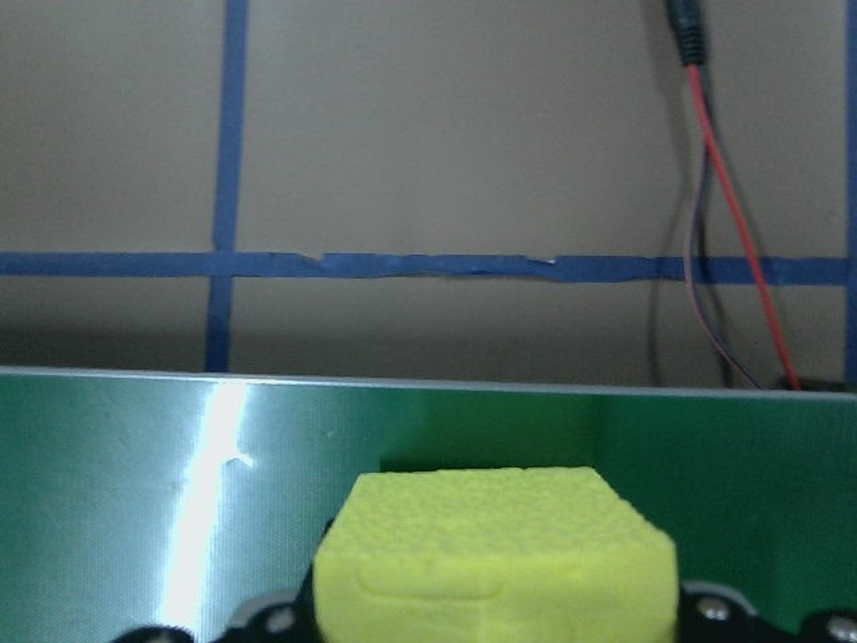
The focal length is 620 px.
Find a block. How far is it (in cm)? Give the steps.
Position in the image: (494, 557)
Edge pixels: (315, 555), (676, 555)
Size in the image = 676 - 315 = 361 px
True size ~ 6.6 cm
Depth = focal length * true size / size in the image = 620 * 6.6 / 361 = 11.3 cm
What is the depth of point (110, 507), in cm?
17.8
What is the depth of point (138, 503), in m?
0.177
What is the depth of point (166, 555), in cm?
17.5
